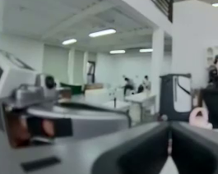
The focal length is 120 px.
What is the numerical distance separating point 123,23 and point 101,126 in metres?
3.962

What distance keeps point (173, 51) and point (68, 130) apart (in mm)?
3919

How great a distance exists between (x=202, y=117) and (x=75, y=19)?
3791 millimetres

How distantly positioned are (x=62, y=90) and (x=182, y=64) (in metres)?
3.843

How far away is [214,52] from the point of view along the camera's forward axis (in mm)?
2306

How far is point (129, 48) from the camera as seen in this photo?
554.0 centimetres

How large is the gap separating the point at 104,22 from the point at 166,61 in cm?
293.2

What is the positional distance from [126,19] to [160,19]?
3.246 ft

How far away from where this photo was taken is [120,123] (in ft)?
0.414

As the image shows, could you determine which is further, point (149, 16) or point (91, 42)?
point (91, 42)

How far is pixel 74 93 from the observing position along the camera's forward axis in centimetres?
686.3

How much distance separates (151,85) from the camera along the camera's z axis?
3140 millimetres

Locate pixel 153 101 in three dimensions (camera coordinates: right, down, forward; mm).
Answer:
(1111, 403, 3130)

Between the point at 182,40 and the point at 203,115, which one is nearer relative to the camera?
the point at 203,115

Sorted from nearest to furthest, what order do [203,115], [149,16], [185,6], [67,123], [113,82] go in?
[67,123]
[203,115]
[149,16]
[185,6]
[113,82]

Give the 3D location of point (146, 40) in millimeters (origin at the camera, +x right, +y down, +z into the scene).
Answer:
(1410, -1903, 4730)

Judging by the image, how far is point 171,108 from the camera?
2416mm

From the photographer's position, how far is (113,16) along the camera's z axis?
3.112 m

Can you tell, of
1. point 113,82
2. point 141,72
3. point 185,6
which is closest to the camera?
point 185,6

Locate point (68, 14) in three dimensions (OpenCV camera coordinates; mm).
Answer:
(-1253, -1896, 3318)

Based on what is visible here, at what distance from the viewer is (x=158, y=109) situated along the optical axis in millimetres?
3044

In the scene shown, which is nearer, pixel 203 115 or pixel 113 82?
pixel 203 115

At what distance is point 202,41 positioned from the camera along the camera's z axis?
2553 millimetres
